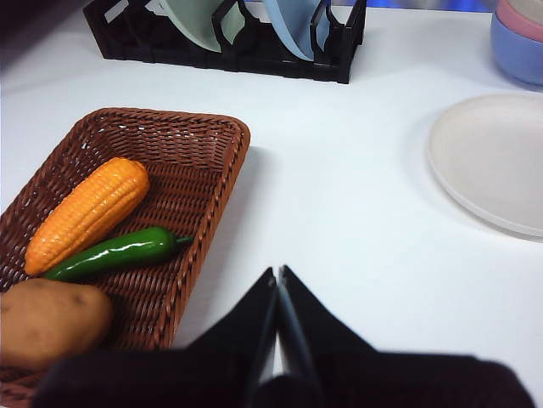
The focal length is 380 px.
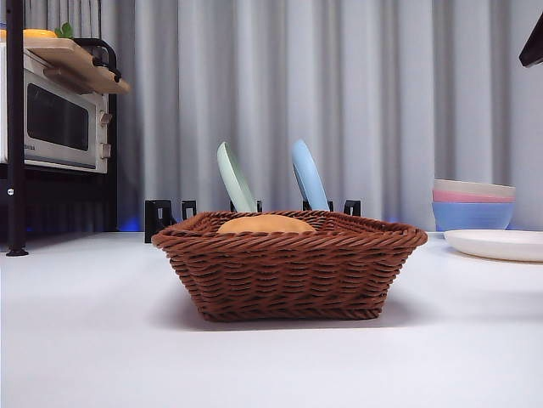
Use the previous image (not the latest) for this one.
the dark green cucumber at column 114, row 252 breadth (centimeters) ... 2.9
